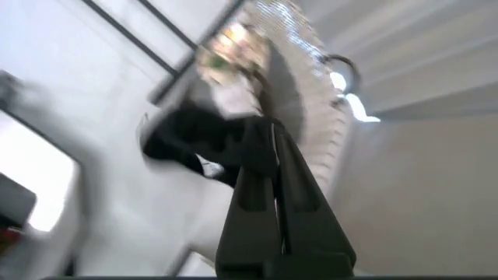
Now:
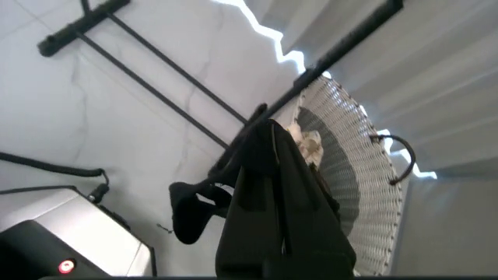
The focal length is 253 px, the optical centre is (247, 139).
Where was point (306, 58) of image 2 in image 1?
out of view
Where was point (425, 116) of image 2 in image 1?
[373, 57]
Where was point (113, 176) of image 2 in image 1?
[32, 91]
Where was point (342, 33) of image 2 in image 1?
out of view
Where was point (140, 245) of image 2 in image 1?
[62, 156]
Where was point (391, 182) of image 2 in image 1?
[333, 104]
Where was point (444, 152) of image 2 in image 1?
[386, 95]
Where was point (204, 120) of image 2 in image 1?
[146, 38]
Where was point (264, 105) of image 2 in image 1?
[216, 30]
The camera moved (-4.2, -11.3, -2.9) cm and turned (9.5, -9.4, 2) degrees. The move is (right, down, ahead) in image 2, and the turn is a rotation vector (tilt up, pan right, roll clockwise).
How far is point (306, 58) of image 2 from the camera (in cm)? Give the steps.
Match in image 1: out of view, so can't triangulate
Depth ≈ 129.9 cm
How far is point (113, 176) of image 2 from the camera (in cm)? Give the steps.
Match in image 1: (32, 91)
Lens distortion: small
Without the rotation = (32, 91) rotated by (-9.5, 9.4, -2) degrees = (97, 142)
Parallax in y = 142 - 176 = -34 px
Pixels from centre = 142 - 139 = 3 px
Depth = (focal length × move down - pixels from centre × move ahead) / parallax = (253 × (-11.3) - 3 × (-2.9)) / (-34) = (-2858.9 - (-8.7)) / (-34) = -2850.2 / (-34) = 83.8 cm
